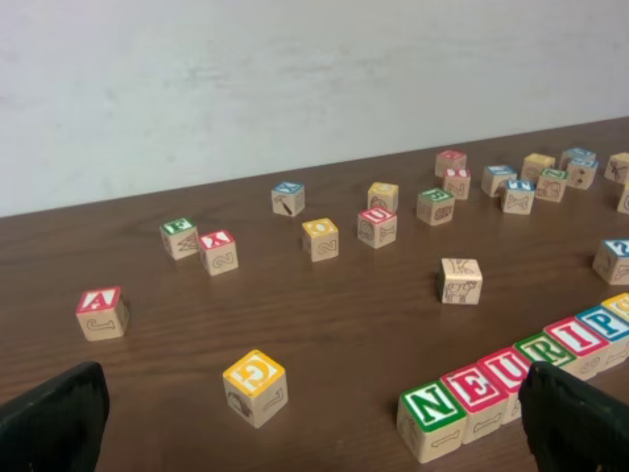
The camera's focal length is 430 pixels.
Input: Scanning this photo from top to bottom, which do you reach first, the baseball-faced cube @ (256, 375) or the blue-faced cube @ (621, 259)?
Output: The blue-faced cube.
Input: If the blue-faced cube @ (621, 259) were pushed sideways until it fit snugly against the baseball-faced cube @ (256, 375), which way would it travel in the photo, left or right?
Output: Left.
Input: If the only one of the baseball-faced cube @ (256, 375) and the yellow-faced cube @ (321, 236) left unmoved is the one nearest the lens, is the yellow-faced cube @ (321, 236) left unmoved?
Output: No.
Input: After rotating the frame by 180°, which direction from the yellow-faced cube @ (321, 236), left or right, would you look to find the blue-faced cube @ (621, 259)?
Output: Left.
